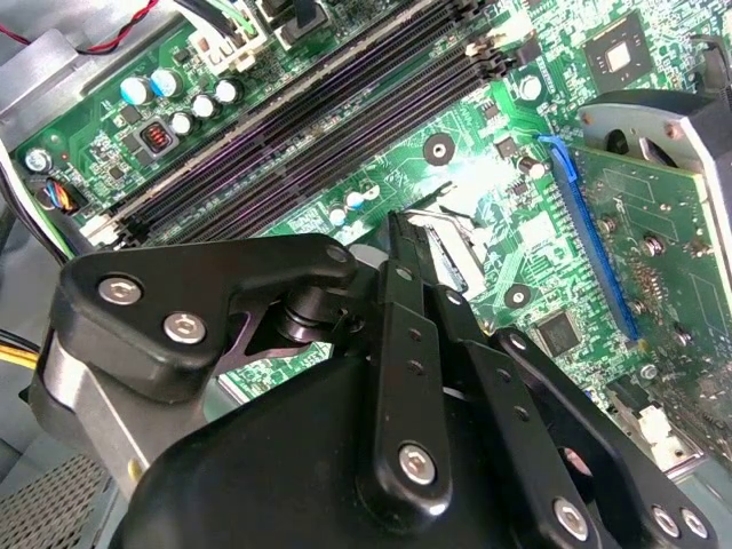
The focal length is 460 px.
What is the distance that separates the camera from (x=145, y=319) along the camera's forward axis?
69mm

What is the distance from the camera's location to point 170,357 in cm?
6.6

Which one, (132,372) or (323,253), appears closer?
(132,372)

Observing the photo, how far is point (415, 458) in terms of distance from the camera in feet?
0.210

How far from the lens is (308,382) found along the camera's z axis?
7.7cm

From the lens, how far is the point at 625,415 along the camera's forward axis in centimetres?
21.6

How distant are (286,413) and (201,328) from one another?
0.064 ft

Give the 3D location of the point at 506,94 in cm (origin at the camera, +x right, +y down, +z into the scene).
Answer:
(5.1, -6.4, 16.4)

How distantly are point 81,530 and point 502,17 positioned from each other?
7.96 inches

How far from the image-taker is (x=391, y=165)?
0.169 meters

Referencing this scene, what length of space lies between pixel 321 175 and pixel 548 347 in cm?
13.2

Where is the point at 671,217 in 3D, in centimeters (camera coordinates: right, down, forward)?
(8.5, -1.5, 12.4)

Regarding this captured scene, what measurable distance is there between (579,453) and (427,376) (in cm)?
4.5

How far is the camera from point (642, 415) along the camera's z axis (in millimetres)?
205

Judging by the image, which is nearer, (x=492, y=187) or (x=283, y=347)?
(x=283, y=347)

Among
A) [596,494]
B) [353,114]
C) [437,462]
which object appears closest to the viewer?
[437,462]

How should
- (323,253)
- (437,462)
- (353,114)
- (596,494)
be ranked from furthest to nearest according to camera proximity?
(353,114), (323,253), (596,494), (437,462)

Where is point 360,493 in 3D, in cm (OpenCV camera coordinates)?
(-0.1, 3.1, 6.2)

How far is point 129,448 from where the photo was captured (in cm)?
6.5

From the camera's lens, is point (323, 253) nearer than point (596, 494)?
No

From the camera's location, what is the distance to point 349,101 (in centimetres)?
15.6

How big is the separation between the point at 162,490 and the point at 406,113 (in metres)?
0.138

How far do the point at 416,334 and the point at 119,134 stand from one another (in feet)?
0.413
